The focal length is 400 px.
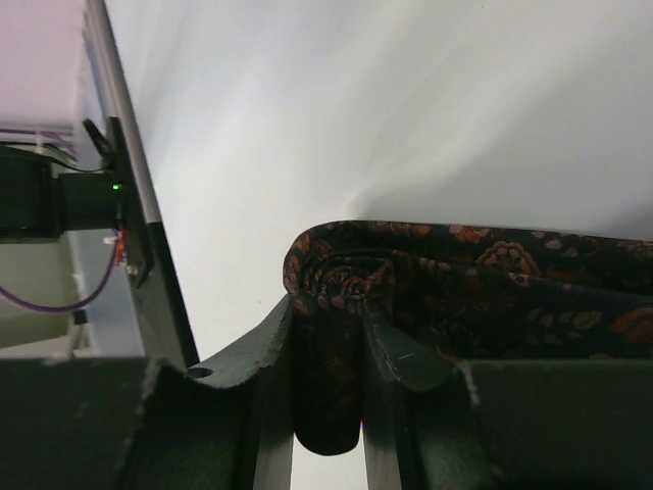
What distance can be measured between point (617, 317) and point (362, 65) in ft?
0.423

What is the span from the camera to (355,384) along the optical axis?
117mm

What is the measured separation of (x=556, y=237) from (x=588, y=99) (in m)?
0.036

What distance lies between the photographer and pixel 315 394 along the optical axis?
116 mm

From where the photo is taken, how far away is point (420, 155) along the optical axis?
0.144 m

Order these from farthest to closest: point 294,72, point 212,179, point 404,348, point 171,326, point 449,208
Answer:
point 171,326 → point 212,179 → point 294,72 → point 449,208 → point 404,348

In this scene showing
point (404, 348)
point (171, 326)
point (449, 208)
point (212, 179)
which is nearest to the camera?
point (404, 348)

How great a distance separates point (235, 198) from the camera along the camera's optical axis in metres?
0.265

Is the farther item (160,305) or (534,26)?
(160,305)

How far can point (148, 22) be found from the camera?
38.4cm

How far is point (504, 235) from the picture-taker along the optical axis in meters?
0.119

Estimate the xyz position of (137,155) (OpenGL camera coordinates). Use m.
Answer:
(-0.212, 0.101, -0.432)

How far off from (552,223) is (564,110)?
30 millimetres

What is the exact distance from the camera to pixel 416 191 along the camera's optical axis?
0.482 ft

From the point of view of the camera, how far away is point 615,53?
0.318ft

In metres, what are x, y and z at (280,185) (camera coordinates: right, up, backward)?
(-0.028, 0.034, -0.220)

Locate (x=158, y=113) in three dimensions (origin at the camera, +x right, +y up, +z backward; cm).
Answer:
(-16.6, 12.9, -38.0)

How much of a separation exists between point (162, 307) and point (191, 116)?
0.192m

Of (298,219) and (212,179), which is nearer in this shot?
(298,219)

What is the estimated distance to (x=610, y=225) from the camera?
10.0 cm

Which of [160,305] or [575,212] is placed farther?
[160,305]

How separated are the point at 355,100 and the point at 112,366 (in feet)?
0.514

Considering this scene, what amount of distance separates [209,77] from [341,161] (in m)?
0.162
